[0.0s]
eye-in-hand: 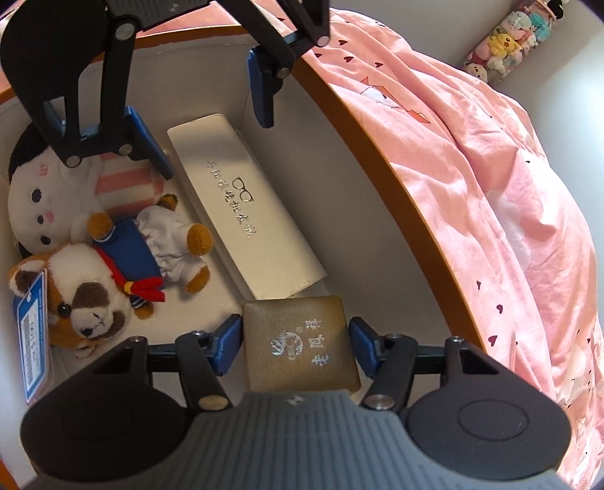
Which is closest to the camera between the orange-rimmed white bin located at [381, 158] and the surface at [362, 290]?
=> The orange-rimmed white bin located at [381, 158]
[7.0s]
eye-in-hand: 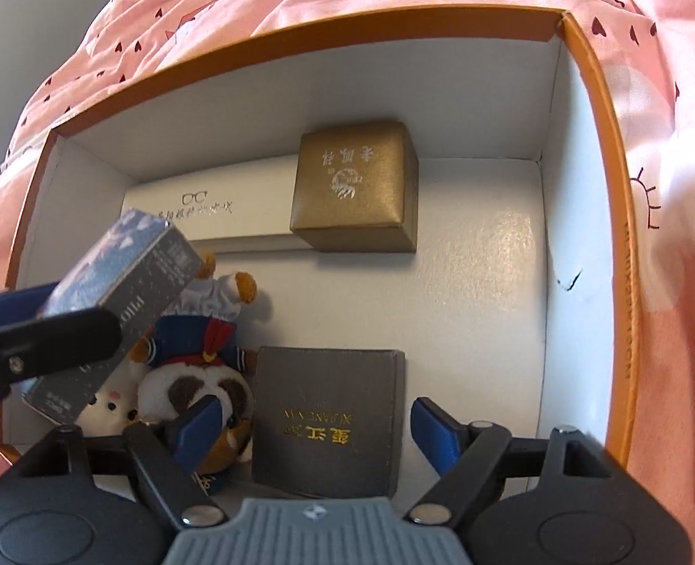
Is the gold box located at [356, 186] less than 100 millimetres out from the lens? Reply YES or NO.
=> NO
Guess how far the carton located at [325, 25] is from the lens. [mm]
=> Around 126 millimetres
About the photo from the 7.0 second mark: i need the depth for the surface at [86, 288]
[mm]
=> Around 121 millimetres
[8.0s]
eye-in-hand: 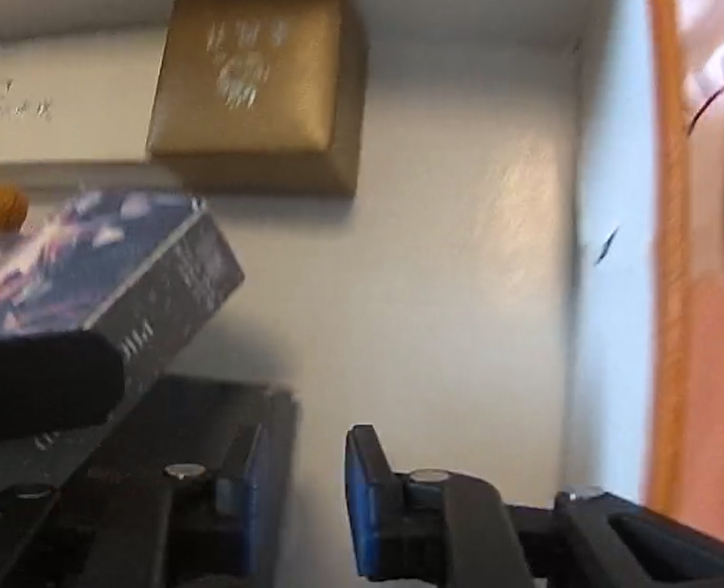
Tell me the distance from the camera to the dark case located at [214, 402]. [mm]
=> Around 223 millimetres
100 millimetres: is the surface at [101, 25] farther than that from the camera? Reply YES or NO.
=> YES
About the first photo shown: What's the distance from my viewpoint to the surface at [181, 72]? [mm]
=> Around 147 millimetres
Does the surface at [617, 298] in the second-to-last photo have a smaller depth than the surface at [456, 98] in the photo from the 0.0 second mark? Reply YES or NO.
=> YES
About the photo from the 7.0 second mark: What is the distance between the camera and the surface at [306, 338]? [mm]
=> Around 221 millimetres
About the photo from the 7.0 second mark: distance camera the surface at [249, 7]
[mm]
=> Around 269 millimetres
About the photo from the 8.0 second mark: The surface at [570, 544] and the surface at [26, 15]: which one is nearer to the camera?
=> The surface at [570, 544]
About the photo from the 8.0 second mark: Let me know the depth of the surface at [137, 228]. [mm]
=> Around 150 millimetres
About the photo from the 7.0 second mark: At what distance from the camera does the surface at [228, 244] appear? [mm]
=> Around 231 millimetres
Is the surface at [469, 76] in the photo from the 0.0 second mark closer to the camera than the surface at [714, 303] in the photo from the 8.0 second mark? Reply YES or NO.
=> NO
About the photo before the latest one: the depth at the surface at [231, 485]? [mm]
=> Around 196 millimetres
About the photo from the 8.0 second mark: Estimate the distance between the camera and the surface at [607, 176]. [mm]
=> Around 174 millimetres
